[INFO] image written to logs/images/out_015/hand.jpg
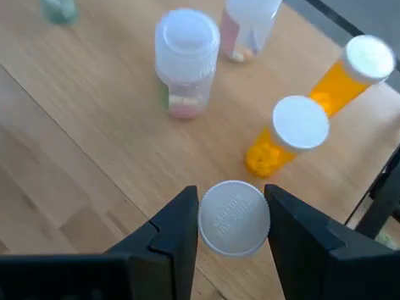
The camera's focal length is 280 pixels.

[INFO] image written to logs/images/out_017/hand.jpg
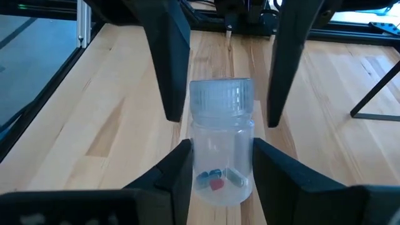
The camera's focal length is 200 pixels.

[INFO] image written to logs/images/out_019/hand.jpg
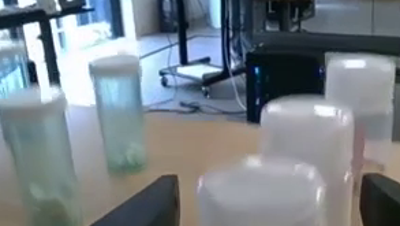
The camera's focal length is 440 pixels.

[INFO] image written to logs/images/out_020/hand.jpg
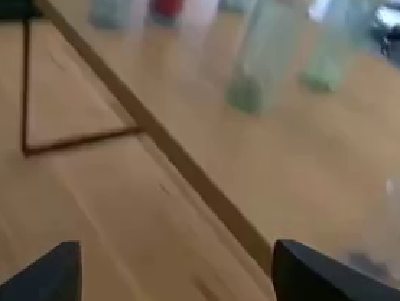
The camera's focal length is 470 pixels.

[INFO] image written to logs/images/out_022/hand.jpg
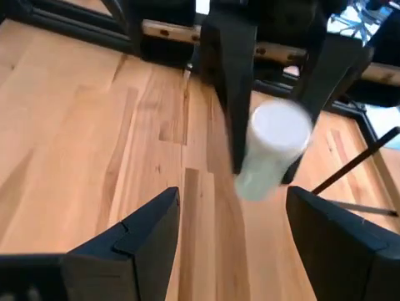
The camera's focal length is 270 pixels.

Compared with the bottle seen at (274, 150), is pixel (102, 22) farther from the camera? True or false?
True.
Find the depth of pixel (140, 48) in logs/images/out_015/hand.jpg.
19.8 cm.
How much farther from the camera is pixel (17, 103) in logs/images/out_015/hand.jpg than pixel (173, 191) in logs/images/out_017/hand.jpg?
26.9 cm.
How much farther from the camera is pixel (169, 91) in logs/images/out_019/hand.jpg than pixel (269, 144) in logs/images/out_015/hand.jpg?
348.5 cm.
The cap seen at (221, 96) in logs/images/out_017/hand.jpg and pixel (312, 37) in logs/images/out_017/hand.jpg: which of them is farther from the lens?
Pixel (312, 37) in logs/images/out_017/hand.jpg.
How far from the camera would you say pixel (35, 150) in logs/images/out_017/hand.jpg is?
27.6 cm.
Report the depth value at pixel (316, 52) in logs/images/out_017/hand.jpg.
47.2 cm.
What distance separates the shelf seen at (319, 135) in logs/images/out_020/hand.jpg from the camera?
24.1 cm.
